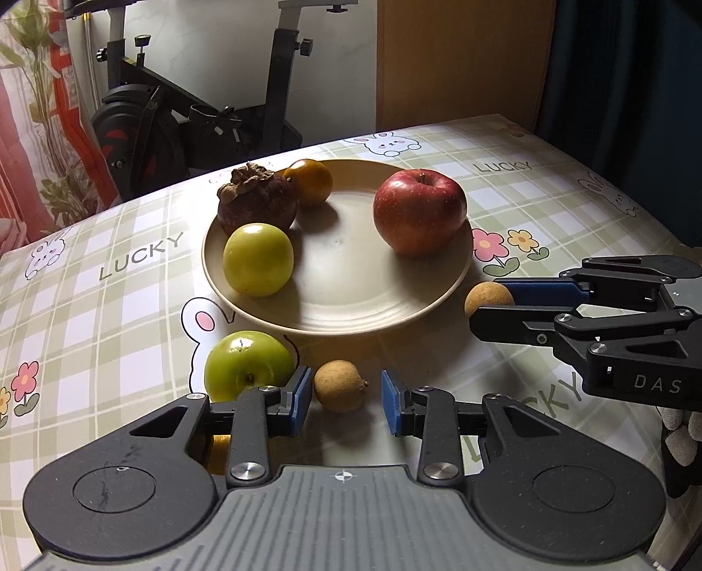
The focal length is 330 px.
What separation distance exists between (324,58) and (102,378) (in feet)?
3.911

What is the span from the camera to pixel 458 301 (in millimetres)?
214

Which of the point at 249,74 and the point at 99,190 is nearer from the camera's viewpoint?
the point at 99,190

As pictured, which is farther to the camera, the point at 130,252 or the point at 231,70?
the point at 231,70

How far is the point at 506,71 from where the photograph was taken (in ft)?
1.412

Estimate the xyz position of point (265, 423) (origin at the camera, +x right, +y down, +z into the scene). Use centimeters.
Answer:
(-2.1, 3.5, 8.4)

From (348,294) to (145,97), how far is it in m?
1.026

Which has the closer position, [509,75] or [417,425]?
[417,425]

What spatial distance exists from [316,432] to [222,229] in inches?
6.52

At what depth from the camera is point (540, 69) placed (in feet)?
1.340

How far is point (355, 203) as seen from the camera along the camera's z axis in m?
0.279

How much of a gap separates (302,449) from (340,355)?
2.36 inches

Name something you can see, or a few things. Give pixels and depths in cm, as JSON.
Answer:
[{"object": "yellow-green fruit", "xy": [258, 259], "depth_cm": 19.0}, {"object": "small brown longan", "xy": [338, 385], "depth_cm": 14.8}, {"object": "green apple", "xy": [248, 364], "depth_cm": 13.8}, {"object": "beige plate", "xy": [351, 316], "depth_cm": 20.6}, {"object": "dark mangosteen", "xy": [257, 205], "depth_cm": 21.4}, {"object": "big red apple", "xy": [419, 210], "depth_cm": 19.3}]

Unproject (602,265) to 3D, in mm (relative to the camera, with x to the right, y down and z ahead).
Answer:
(155, -19, 151)

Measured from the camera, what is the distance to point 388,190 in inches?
7.90

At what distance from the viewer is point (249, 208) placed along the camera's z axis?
213 millimetres

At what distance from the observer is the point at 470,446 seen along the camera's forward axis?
15.0 centimetres

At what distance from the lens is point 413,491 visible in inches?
2.04
